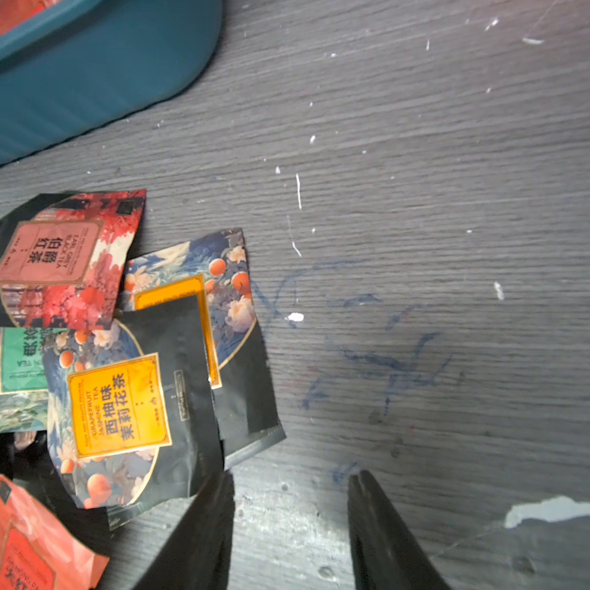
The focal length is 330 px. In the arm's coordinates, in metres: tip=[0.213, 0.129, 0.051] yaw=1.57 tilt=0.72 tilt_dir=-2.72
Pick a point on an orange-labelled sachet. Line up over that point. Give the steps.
Orange-labelled sachet: pixel (117, 402)
Where the gripper would land: (337, 450)
Offset right in the image ≈ -0.089 m
Offset up in the image ≈ 0.017 m
Image right, in the arm's axes = (cos(yaw), sin(yaw)) = (cos(1.57), sin(1.57)) = (0.001, 1.000)
Image up, in the arm's axes = (-sin(yaw), cos(yaw)) = (-1.000, 0.001)
Move = offset right × image right + offset up × image up = -0.089 × (0.001, 1.000) + 0.017 × (-1.000, 0.001) = (-0.017, -0.089) m
Target = tip + move = (0.213, 0.129) + (-0.017, -0.089) = (0.196, 0.040) m
Distance to move = √((-0.017)² + (-0.089)²) = 0.091 m
Already lined up (within 0.02 m)? 0.091 ≥ 0.02, so no
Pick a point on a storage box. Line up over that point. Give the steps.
Storage box: pixel (45, 92)
Where the gripper would land: (337, 450)
Offset right in the image ≈ -0.128 m
Offset up in the image ≈ 0.152 m
Image right, in the arm's axes = (cos(yaw), sin(yaw)) = (cos(1.57), sin(1.57)) = (0.001, 1.000)
Image up, in the arm's axes = (-sin(yaw), cos(yaw)) = (-1.000, 0.001)
Move = offset right × image right + offset up × image up = -0.128 × (0.001, 1.000) + 0.152 × (-1.000, 0.001) = (-0.152, -0.128) m
Target = tip + move = (0.213, 0.129) + (-0.152, -0.128) = (0.061, 0.001) m
Distance to move = √((-0.152)² + (-0.128)²) = 0.199 m
Already lined up (within 0.02 m)? 0.199 ≥ 0.02, so no
